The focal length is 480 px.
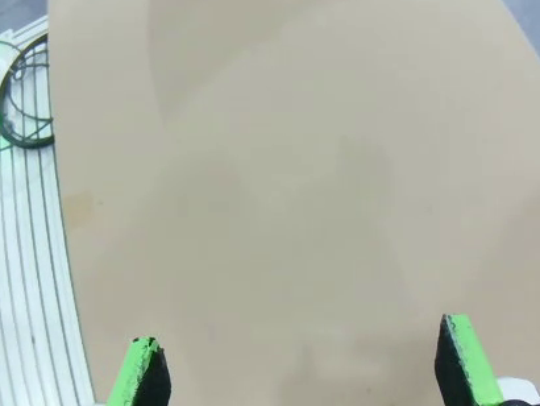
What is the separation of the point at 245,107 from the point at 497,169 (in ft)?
0.73

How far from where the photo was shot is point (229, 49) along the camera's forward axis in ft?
1.51

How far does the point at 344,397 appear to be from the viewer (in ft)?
1.06

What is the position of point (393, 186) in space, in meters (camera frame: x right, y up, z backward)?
(0.097, 0.014, -0.372)

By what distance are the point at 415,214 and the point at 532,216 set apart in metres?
0.09

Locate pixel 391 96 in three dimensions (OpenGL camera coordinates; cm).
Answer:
(10.5, 9.2, -39.9)

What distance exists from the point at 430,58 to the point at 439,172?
0.363 feet

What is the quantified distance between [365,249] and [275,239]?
2.80 inches

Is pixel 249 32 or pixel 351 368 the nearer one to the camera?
pixel 351 368

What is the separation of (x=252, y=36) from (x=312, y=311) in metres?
0.27

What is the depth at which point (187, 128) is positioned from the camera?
438mm

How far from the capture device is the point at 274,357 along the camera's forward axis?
0.35 m

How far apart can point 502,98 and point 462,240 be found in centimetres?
13.3

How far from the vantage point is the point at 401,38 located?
417 mm

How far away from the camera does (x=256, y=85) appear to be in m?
0.44

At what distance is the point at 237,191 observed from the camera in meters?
0.40

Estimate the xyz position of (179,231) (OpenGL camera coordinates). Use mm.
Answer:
(-76, -24, -402)

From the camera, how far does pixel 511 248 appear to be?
13.06 inches

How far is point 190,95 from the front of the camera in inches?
17.75
